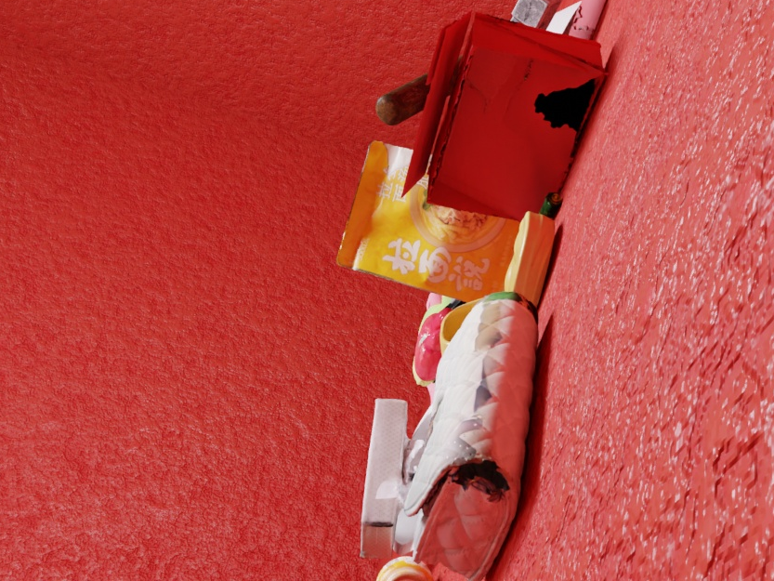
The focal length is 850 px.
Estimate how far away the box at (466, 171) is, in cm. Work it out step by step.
Edge pixels: (521, 23), (420, 288)
Actual size ≈ 25.7 cm
Apparent size = √((521 - 420)² + (288 - 23)²) = 284 px
Distance = focal length × actual size / apparent size = 850 × 25.7 / 284 = 76.9 cm
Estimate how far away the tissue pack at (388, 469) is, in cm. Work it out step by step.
Edge pixels: (394, 398), (386, 559)
Actual size ≈ 20.3 cm
Apparent size = √((394 - 386)² + (559 - 398)²) = 161 px
Distance = focal length × actual size / apparent size = 850 × 20.3 / 161 = 107.2 cm
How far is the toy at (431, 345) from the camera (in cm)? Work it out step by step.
Edge pixels: (439, 305), (421, 385)
Actual size ≈ 10.5 cm
Apparent size = √((439 - 421)² + (385 - 305)²) = 82 px
Distance = focal length × actual size / apparent size = 850 × 10.5 / 82 = 108.8 cm
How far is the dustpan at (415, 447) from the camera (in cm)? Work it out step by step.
Edge pixels: (426, 409), (408, 552)
Actual size ≈ 17.8 cm
Apparent size = √((426 - 408)² + (552 - 409)²) = 144 px
Distance = focal length × actual size / apparent size = 850 × 17.8 / 144 = 105.1 cm
